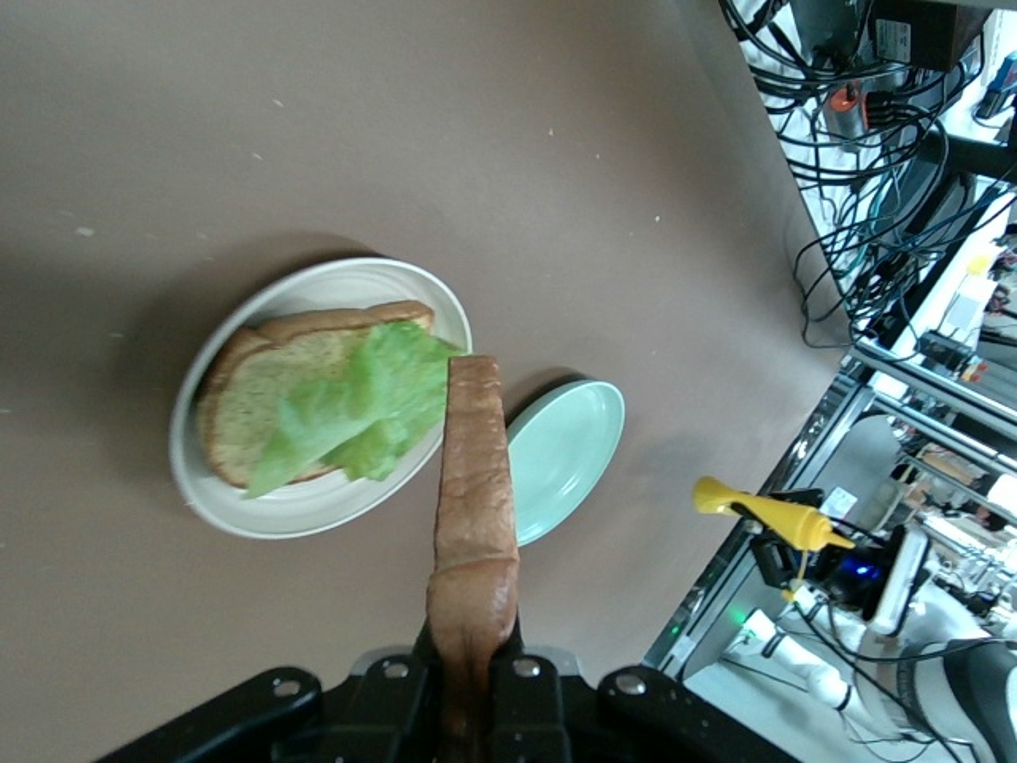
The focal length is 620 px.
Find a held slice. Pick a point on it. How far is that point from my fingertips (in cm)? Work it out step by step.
Where the fingertips would meet: pixel (475, 621), depth: about 16.4 cm
Held slice: pixel (474, 491), depth: about 14.8 cm
Ahead = object depth - fingertip depth = 14.8 - 16.4 = -1.6 cm
Right of the fingertips: about 0.1 cm
Down from the fingertips: about -3.8 cm
Distance = sqrt(ahead^2 + right^2 + down^2) = sqrt((-1.6)^2 + 0.1^2 + (-3.8)^2) = 4.1 cm
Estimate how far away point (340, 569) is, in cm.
50.4
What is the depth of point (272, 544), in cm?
43.6
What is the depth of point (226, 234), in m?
0.304
